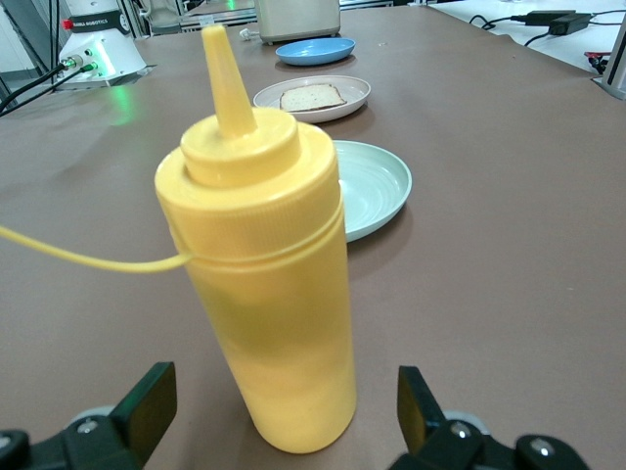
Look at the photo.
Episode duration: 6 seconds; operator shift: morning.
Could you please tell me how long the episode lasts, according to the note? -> The episode lasts 6 seconds.
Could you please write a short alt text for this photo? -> A yellow squeeze bottle stands on a brown table between gripper fingers, with plates and a slice of bread behind it.
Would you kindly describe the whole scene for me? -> A yellow squeeze bottle with a pointed nozzle stands on a brown tabletop, with the dark fingers of a gripper at the bottom of the view. Behind it are several plates, one of them holding a slice of bread. Farther back there are a cream-coloured appliance, white robotic equipment with cables, and black power adapters on a white surface.
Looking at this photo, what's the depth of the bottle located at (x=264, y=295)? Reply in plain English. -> 127 mm from the camera.
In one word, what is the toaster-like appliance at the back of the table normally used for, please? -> Toasting
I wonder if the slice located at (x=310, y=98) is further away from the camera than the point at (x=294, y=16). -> no
